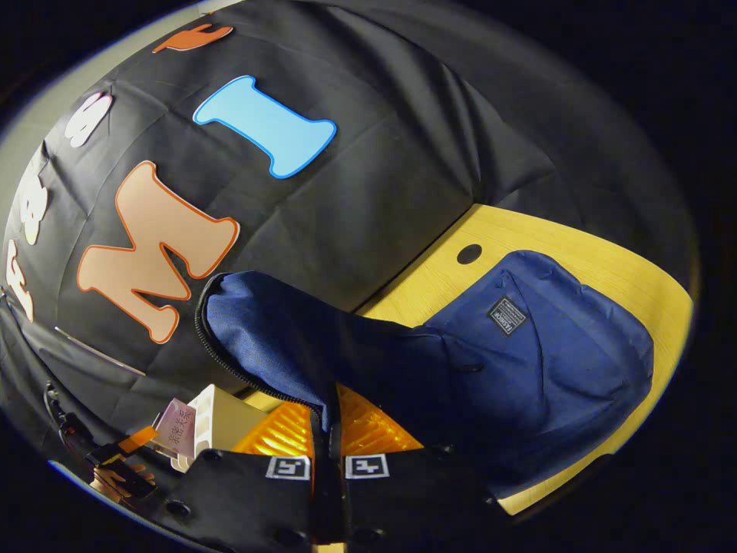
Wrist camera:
Input: Determine the distance from the spot at [398, 432] to the spot at [279, 178]. Give it in m.
Output: 0.484 m
Input: How far does the spot at [163, 226] lie from the point of view of this shot in m?
Output: 0.369 m
Input: Let me check the distance from the spot at [191, 362] to the spot at [444, 260]. Give it in m.
Output: 0.721 m
